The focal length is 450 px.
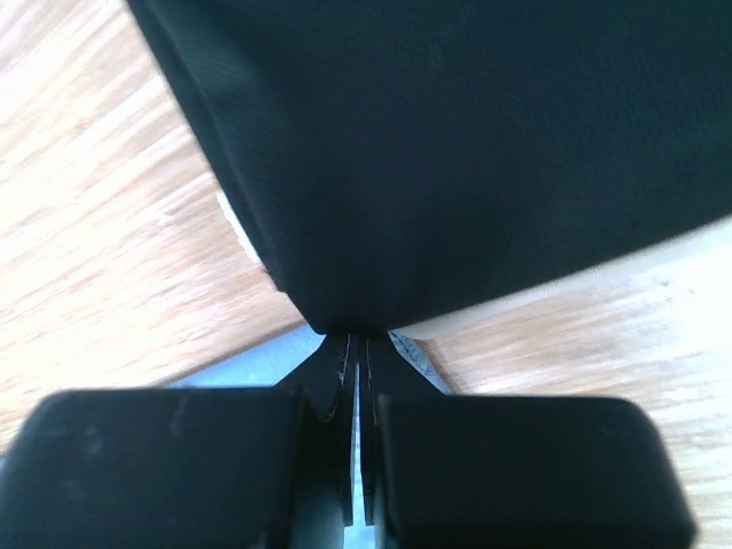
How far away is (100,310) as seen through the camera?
0.200 m

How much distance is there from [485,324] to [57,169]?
0.578 feet

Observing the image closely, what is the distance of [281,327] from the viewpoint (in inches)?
6.79

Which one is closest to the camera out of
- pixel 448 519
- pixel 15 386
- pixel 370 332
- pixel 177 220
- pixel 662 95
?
pixel 448 519

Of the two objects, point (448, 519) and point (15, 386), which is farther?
point (15, 386)

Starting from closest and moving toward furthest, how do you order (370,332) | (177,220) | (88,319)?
(370,332), (177,220), (88,319)

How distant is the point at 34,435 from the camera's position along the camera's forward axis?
0.109 ft

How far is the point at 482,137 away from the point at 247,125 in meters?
0.059

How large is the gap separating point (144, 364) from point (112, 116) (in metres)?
0.108

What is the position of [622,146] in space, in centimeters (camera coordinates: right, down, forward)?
(5.2, -2.6, 9.0)

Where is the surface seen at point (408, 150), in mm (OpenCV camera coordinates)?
(10, -29, 106)

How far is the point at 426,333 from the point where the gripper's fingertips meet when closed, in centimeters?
2.3

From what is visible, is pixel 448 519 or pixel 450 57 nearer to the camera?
pixel 448 519

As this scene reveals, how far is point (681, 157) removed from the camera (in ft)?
0.285

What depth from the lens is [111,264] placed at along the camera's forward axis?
187mm

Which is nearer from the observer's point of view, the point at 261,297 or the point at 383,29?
the point at 383,29

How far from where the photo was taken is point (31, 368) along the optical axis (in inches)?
9.10

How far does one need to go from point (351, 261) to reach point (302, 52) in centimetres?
5.3

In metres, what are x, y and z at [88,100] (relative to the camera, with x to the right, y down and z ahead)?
(-0.102, -0.064, 0.162)

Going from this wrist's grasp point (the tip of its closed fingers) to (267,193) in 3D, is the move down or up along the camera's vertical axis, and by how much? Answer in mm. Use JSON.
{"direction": "up", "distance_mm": 39}

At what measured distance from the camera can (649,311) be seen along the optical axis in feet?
0.427

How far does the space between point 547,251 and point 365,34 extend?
64 millimetres

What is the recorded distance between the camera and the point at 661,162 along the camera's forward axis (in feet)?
0.290

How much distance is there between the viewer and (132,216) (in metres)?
0.175

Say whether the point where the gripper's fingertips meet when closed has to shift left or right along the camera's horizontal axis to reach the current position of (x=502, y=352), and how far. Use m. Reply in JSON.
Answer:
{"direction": "right", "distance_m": 0.048}

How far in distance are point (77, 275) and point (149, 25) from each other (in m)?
0.121

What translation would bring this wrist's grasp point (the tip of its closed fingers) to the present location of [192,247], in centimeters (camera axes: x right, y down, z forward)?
(-6.4, -2.8, 2.2)
